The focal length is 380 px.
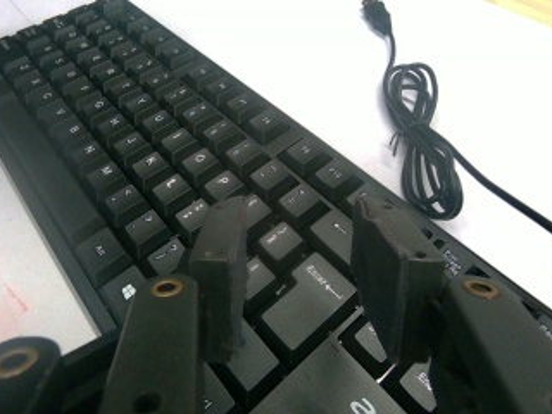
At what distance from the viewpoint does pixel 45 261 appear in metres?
0.168

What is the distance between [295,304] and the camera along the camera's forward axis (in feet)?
0.441

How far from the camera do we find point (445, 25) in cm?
28.9

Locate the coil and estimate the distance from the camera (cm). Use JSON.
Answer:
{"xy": [421, 156], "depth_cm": 19.8}

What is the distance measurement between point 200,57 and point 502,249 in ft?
0.641

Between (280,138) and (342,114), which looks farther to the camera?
(342,114)

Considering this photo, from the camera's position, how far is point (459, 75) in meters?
0.251

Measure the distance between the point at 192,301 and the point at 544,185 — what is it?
0.664 feet

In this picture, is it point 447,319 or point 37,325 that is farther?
point 37,325

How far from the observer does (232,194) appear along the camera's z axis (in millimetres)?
164

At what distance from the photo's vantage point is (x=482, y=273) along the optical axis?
138 mm

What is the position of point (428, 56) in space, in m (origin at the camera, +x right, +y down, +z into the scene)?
(0.107, -0.106, 0.264)

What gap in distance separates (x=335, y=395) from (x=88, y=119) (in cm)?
17.7

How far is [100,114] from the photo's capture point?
0.646ft

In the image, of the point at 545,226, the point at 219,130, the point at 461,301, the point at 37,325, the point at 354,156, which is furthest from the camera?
the point at 354,156

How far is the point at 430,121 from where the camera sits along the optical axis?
0.695ft

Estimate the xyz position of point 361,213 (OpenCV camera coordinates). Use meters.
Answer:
(0.021, 0.001, 0.095)

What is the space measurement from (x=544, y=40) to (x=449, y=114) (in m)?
0.125
